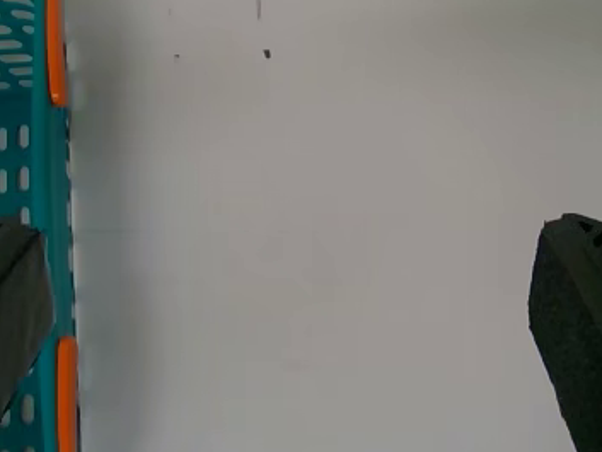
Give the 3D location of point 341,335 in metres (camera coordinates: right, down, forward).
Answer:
(0.024, 0.063, 0.391)

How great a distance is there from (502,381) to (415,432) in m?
0.058

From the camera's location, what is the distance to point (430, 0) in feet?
1.417

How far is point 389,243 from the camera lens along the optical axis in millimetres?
401

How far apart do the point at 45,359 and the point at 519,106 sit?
30.9cm

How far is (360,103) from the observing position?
0.419 m

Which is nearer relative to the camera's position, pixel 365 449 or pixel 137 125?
pixel 365 449

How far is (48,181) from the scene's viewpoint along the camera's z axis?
1.178ft

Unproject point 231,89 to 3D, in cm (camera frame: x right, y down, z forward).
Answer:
(-4.4, -8.8, 42.4)

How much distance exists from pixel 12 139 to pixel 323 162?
0.991ft

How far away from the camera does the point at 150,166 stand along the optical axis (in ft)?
1.363

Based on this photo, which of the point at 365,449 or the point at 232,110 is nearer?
the point at 365,449

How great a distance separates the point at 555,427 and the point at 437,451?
0.225 ft

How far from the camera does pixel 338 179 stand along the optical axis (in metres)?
0.410

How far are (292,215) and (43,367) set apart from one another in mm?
159

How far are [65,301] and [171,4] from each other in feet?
0.668

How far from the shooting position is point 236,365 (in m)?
0.390

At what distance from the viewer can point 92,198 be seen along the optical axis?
41.3 cm

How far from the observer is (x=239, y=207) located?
0.408 metres

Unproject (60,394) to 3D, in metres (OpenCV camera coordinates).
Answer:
(-0.113, 0.079, 0.325)
